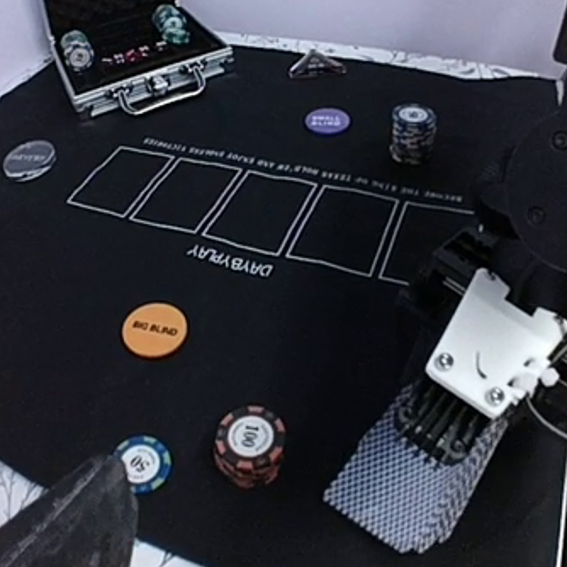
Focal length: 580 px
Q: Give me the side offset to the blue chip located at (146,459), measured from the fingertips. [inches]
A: 5.4 to the left
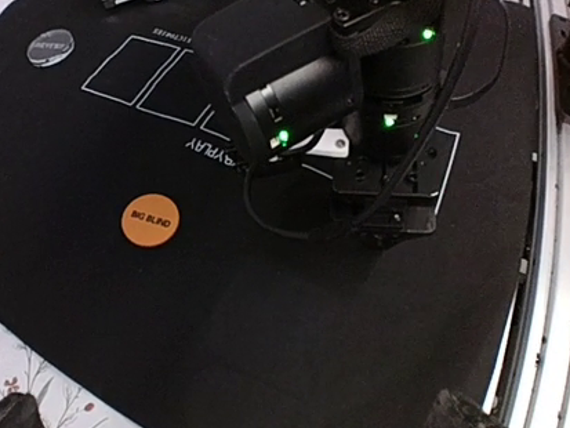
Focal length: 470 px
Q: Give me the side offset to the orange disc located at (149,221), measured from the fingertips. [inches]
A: 2.8 to the left
